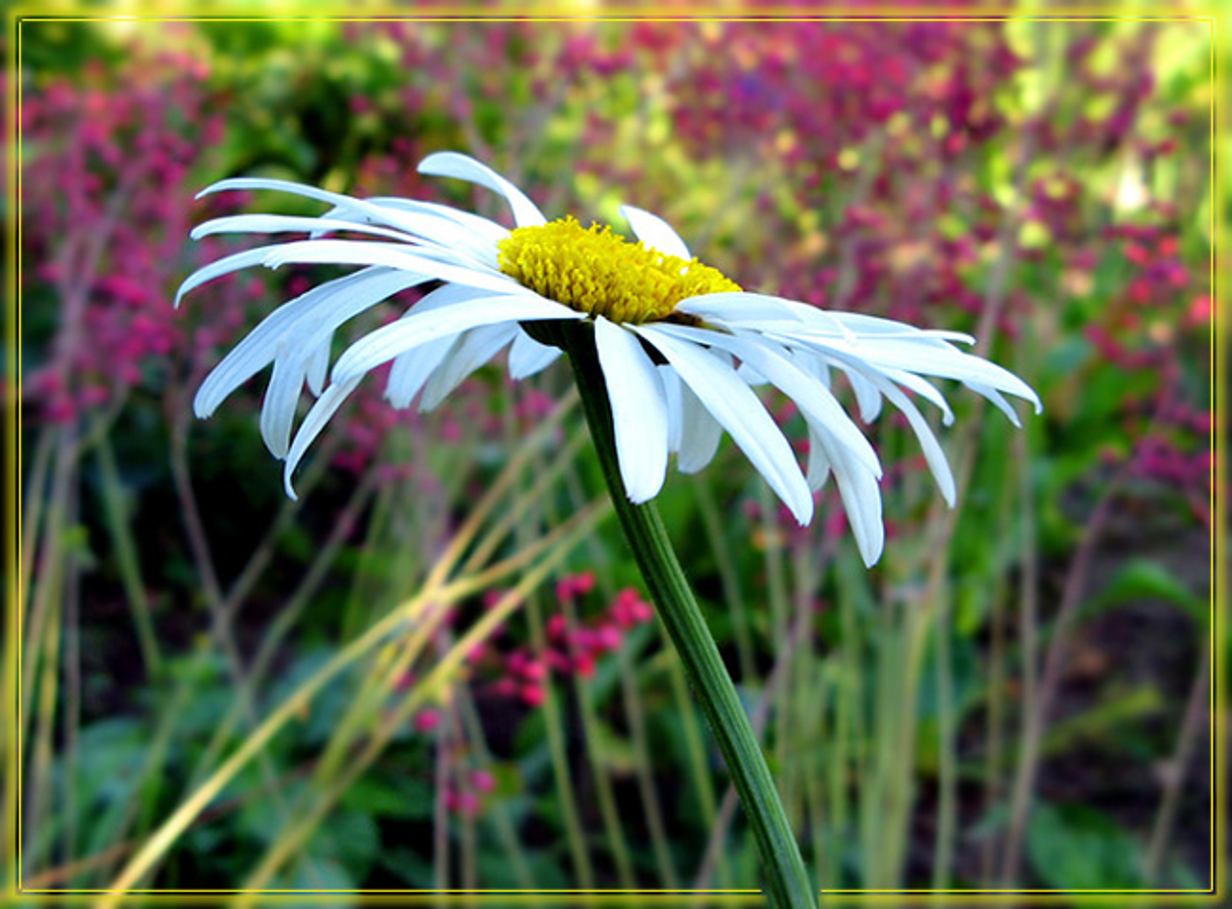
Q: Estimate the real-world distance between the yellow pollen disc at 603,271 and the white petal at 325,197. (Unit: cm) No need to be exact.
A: 3 cm
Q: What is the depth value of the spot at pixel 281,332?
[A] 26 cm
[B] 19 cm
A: B
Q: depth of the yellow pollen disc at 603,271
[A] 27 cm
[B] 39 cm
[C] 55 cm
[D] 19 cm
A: D
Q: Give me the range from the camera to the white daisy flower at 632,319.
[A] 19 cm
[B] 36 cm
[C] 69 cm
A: A
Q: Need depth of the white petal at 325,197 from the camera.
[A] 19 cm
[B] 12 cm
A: A
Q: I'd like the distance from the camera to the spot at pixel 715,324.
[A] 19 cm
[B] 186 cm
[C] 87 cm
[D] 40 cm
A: A
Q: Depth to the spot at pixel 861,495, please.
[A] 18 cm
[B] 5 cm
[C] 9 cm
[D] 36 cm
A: A
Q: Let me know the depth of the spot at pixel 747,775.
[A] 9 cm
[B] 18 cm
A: B
